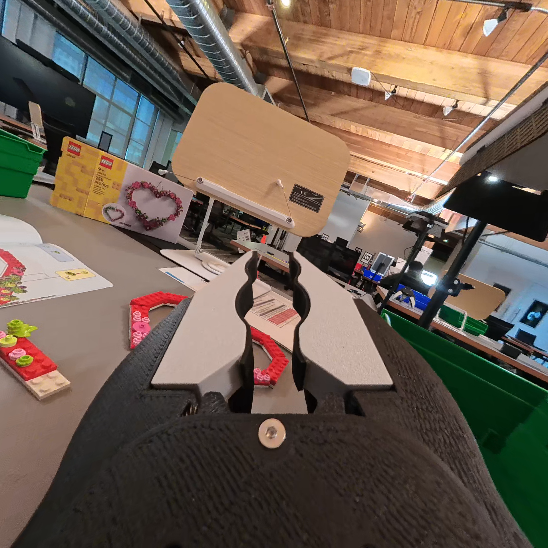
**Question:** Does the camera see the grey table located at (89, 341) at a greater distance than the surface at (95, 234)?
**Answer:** No.

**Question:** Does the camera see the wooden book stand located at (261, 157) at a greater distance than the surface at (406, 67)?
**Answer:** No.

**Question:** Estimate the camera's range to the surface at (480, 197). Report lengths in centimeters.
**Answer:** Its depth is about 43.0cm.

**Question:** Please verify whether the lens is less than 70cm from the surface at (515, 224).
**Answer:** Yes.

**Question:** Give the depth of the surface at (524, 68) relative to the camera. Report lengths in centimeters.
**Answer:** It's roughly 239.0cm from the lens.

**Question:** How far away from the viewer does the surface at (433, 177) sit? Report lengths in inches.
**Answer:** Estimated at 186.9in.

